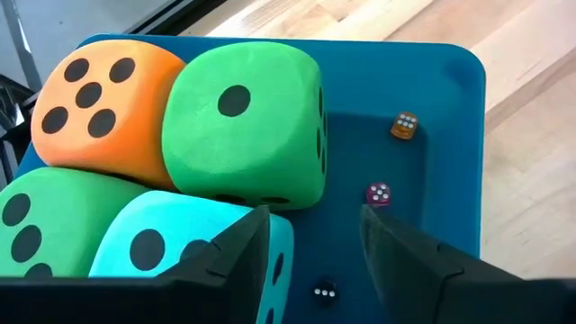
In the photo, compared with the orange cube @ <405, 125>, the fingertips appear lower.
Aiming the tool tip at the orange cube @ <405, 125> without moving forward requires 6.6 cm right and 1.4 cm up.
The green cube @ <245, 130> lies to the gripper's left.
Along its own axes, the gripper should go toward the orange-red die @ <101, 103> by 11.4 cm left and 3.3 cm up.
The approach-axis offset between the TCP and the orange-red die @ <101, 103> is 6.2 cm.
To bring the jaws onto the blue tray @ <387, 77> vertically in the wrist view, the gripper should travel 4.5 cm up.
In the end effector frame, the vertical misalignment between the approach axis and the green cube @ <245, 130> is 2.4 cm up.
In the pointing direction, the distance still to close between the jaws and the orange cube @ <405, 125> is 9.5 cm.
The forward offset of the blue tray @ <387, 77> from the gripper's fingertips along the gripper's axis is 8.5 cm.
